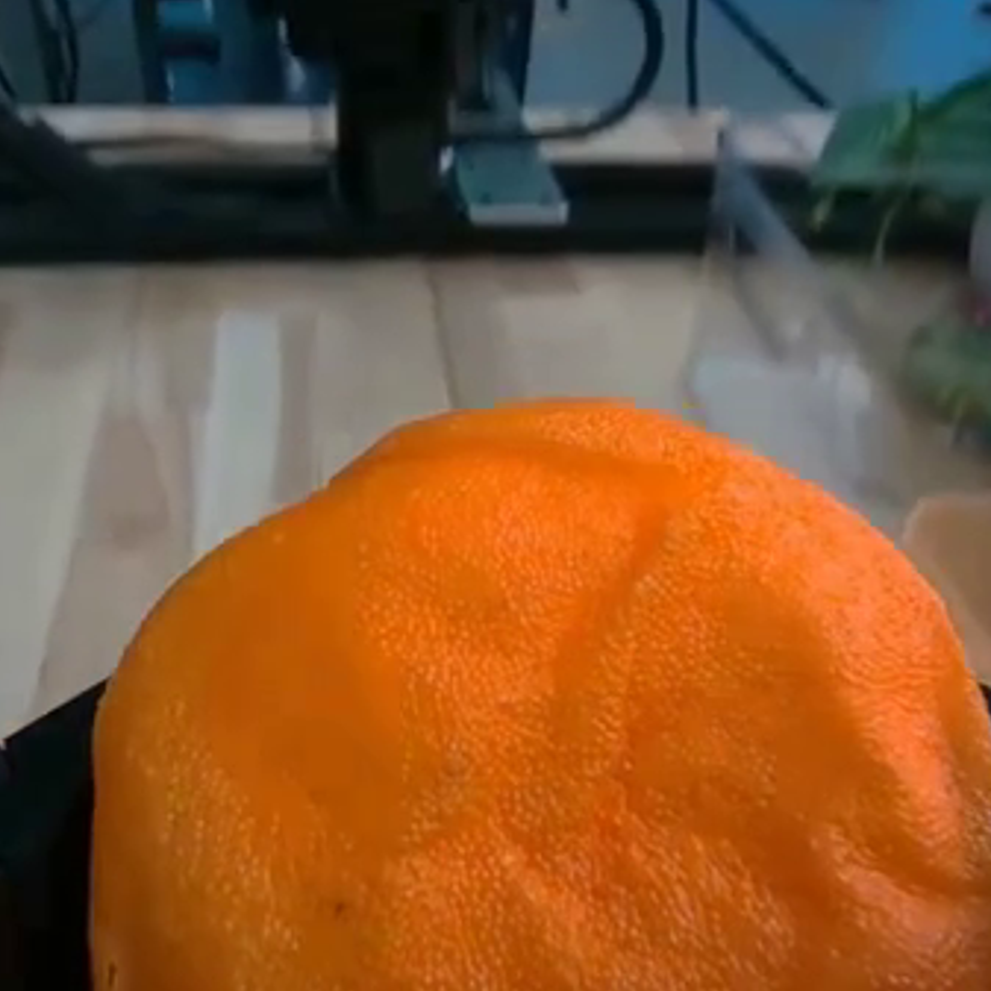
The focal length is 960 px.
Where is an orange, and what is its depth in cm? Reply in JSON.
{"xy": [560, 757], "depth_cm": 6.2}
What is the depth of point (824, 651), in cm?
6.5
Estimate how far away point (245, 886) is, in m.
0.058
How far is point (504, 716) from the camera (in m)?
0.062
